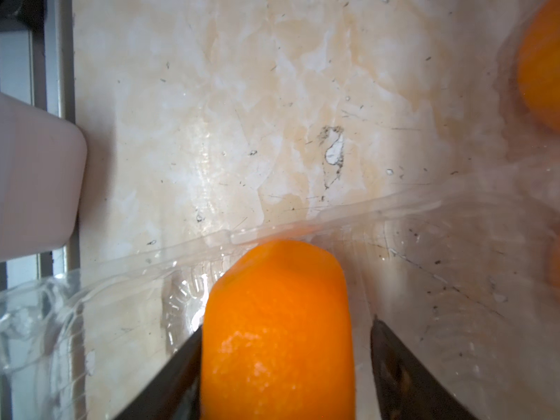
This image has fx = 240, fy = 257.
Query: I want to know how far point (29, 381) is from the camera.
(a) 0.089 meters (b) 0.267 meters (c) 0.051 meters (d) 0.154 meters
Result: d
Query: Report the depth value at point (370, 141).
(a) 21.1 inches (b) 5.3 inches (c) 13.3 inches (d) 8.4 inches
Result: b
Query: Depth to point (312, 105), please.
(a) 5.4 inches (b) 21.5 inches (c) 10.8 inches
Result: a
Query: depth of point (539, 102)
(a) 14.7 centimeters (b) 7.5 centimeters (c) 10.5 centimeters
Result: c
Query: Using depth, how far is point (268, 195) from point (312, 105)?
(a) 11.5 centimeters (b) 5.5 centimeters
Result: b
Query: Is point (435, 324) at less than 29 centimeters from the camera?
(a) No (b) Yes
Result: b
